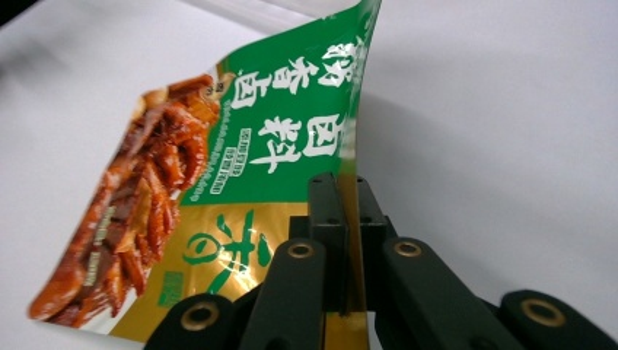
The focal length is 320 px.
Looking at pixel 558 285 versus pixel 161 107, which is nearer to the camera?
pixel 558 285

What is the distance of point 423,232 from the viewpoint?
141 mm

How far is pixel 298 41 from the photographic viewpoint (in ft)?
0.534

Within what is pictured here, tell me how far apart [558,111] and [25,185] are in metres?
0.347

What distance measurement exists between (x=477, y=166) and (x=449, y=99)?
0.044 m

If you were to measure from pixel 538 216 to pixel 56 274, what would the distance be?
0.251 m

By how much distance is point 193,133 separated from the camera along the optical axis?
0.186 m

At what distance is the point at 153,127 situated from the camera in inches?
8.25

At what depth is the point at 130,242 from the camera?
173 mm

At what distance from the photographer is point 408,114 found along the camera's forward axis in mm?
176

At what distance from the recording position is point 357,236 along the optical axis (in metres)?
0.074

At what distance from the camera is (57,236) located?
0.659ft

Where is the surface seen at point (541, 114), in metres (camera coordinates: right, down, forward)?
(0.114, -0.030, 0.154)

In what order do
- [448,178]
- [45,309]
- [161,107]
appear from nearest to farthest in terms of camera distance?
[448,178] < [45,309] < [161,107]

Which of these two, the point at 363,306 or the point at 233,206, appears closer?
the point at 363,306

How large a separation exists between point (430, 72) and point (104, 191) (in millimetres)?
218

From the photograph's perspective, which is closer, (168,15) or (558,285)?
(558,285)

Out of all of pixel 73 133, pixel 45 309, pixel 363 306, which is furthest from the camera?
pixel 73 133

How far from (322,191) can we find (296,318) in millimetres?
48

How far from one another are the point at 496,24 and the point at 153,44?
0.914 feet

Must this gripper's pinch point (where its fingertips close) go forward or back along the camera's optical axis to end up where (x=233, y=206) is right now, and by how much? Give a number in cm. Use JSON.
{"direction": "forward", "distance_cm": 2.5}

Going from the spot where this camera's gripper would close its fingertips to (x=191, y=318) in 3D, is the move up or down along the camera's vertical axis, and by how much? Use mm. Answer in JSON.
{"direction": "down", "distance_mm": 18}

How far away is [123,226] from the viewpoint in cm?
18.0

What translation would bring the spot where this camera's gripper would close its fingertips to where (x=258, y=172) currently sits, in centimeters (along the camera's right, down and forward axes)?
(-3.1, -0.7, 2.7)

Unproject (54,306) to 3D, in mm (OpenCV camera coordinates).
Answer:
(-137, 71, 169)

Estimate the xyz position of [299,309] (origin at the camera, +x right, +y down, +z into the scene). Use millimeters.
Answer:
(-1, 22, 52)

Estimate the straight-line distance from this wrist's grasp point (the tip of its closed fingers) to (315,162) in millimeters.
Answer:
17
